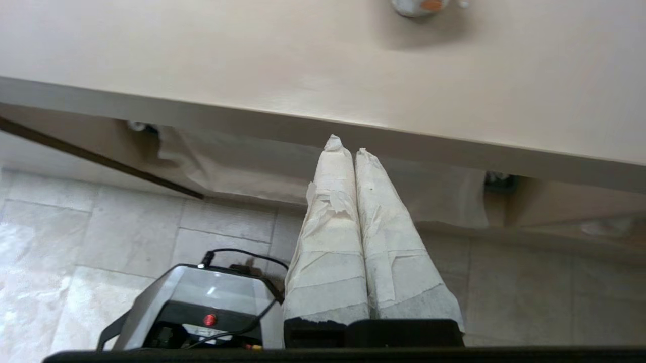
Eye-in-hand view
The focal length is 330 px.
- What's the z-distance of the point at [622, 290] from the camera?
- It's 1038 mm away.
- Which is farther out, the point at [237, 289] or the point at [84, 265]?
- The point at [84, 265] is the more distant one.
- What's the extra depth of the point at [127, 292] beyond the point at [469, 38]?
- 877 mm behind.
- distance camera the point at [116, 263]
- It's 1127 mm away.
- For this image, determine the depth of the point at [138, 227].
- 1149 mm from the camera.
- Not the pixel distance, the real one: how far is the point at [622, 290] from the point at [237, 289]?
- Roughly 1195 mm.
